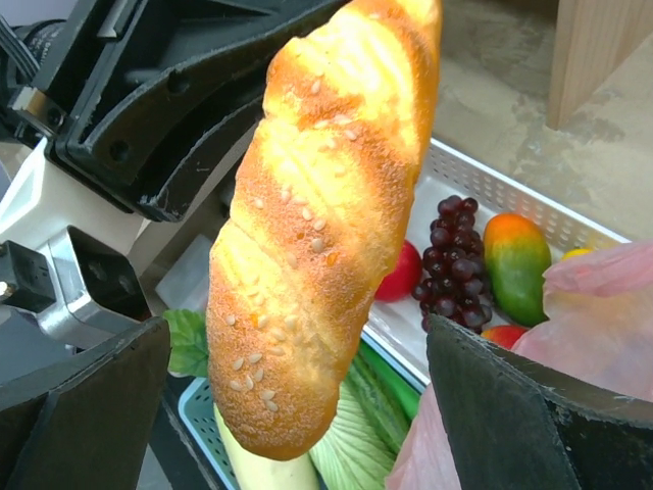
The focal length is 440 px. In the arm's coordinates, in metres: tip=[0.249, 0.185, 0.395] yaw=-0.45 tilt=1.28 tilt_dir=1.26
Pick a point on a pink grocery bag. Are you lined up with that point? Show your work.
Pink grocery bag: pixel (631, 336)
Where the gripper would land, going straight down: (295, 329)
Gap right in the image ≈ 0.164 m
Gap up in the image ≈ 0.049 m
Image right, in the arm's axes = (cos(yaw), sin(yaw)) = (cos(-0.45), sin(-0.45)) = (0.900, -0.435)
Image up, in the arm's axes = (-sin(yaw), cos(yaw)) = (0.435, 0.900)
Move = gap right × image right + gap up × image up = 0.164 × (0.900, -0.435) + 0.049 × (0.435, 0.900) = (0.169, -0.027) m
Target = tip + move = (0.249, 0.185) + (0.169, -0.027) = (0.418, 0.158) m
Length of the move = √(0.169² + (-0.027)²) = 0.171 m
Lined up (within 0.02 m)? 0.171 ≥ 0.02, so no
